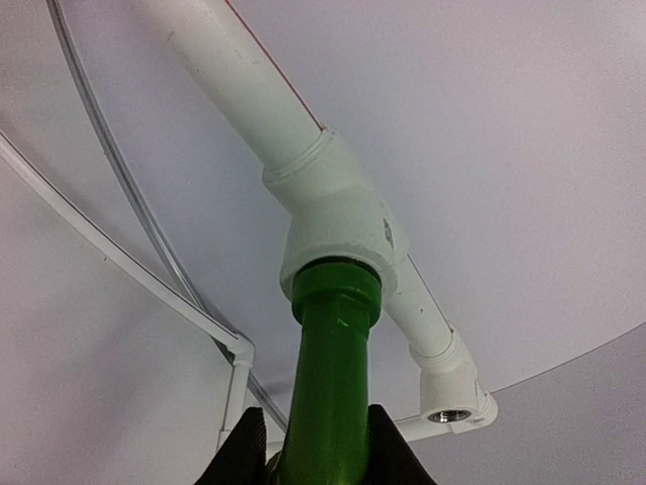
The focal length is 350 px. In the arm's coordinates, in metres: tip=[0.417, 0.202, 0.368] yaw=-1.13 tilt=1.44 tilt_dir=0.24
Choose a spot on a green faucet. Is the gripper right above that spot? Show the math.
Green faucet: at (328, 384)
Going straight down, the gripper lands at: (20, 444)
Error right in the picture ≈ -0.019 m (measured in the arm's xy plane; from this camera angle, the point appears right of the landing spot)
Error up in the picture ≈ 0.000 m
Picture right, in the arm's axes = (cos(yaw), sin(yaw)) = (cos(-1.13), sin(-1.13)) = (0.427, -0.904)
Picture up, in the arm's axes = (-sin(yaw), cos(yaw)) = (0.904, 0.427)
Move = error right * picture right + error up * picture up = -0.019 * (0.427, -0.904) + 0.000 * (0.904, 0.427) = (-0.008, 0.017) m
Goal = tip + move = (0.417, 0.202) + (-0.008, 0.017) = (0.409, 0.219) m
Length of the move = sqrt((-0.008)^2 + 0.017^2) = 0.019 m
Lined up (within 0.02 m)? 0.019 < 0.02, so yes
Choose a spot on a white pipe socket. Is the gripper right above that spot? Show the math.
White pipe socket: at (338, 227)
Going straight down, the gripper lands at: (20, 444)
Error right in the picture ≈ -0.027 m (measured in the arm's xy plane; from this camera angle, the point appears right of the landing spot)
Error up in the picture ≈ 0.047 m
Picture right, in the arm's axes = (cos(yaw), sin(yaw)) = (cos(-1.13), sin(-1.13)) = (0.427, -0.904)
Picture up, in the arm's axes = (-sin(yaw), cos(yaw)) = (0.904, 0.427)
Move = error right * picture right + error up * picture up = -0.027 * (0.427, -0.904) + 0.047 * (0.904, 0.427) = (0.031, 0.044) m
Goal = tip + move = (0.417, 0.202) + (0.031, 0.044) = (0.448, 0.246) m
Length of the move = sqrt(0.031^2 + 0.044^2) = 0.054 m
Lined up (within 0.02 m)? 0.054 >= 0.02, so no
